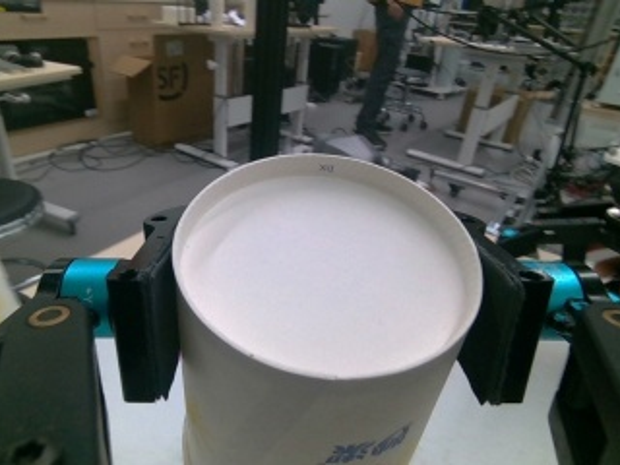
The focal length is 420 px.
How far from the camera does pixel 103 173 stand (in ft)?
7.014

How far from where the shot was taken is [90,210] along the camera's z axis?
5.890ft

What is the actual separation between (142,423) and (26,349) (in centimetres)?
28.8

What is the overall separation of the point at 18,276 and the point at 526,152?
3122 mm

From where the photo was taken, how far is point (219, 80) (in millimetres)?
2169

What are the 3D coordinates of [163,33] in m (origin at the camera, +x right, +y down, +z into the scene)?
(-0.786, -1.065, 2.180)

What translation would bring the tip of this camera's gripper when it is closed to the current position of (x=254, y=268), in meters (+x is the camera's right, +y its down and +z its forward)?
(-0.010, 0.000, -0.033)

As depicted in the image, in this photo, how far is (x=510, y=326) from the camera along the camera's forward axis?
79 millimetres

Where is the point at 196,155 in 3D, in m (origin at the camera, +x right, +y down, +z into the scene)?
(-0.668, -0.448, 2.414)

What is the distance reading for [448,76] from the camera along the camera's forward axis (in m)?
4.812

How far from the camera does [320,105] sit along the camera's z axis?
12.685 feet

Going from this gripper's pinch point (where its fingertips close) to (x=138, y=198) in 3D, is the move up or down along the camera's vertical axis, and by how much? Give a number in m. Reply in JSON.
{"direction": "up", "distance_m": 0.169}

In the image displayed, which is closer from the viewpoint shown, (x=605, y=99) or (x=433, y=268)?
(x=433, y=268)

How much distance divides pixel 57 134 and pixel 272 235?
2.783 metres

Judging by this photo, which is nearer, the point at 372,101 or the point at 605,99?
the point at 372,101

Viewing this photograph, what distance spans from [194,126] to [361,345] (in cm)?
276.3

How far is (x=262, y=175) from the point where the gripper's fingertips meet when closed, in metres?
0.028

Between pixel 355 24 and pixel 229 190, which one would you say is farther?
pixel 355 24

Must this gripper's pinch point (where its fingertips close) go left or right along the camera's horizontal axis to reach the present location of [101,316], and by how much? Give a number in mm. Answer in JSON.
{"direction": "left", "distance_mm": 38}

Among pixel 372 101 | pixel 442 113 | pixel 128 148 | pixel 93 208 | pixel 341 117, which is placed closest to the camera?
pixel 93 208

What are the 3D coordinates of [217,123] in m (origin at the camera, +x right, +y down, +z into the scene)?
(-0.508, -0.599, 2.265)

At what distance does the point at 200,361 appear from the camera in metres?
0.074

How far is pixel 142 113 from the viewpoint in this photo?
96.57 inches

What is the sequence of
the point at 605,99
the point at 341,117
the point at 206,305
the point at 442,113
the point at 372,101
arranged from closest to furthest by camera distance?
1. the point at 206,305
2. the point at 372,101
3. the point at 341,117
4. the point at 442,113
5. the point at 605,99

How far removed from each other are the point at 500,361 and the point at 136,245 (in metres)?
0.507

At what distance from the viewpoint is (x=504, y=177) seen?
257.6 cm
